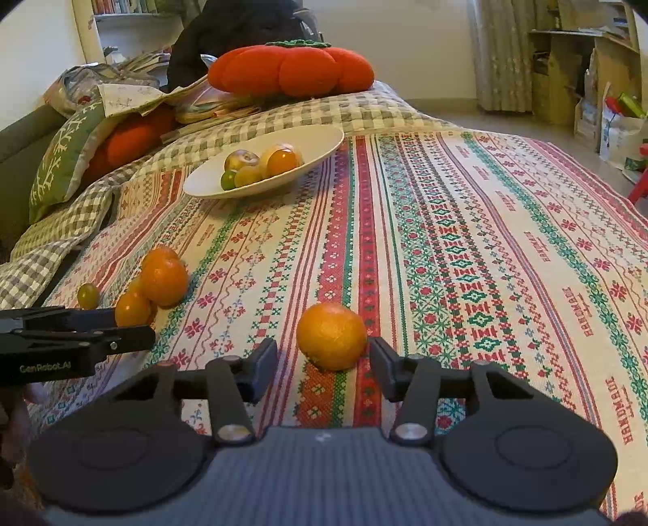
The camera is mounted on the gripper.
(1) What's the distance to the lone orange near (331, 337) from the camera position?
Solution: 5.2 in
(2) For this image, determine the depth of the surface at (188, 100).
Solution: 22.6 in
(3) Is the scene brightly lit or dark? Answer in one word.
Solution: Bright
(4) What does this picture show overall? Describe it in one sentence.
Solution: A black gripper reaches toward an orange on a patterned cloth, with more fruit lying nearby and on a white oval dish, and cushions and furniture in the background.
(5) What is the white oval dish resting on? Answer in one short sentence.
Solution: It is resting on a surface covered with colorful patterned fabric.
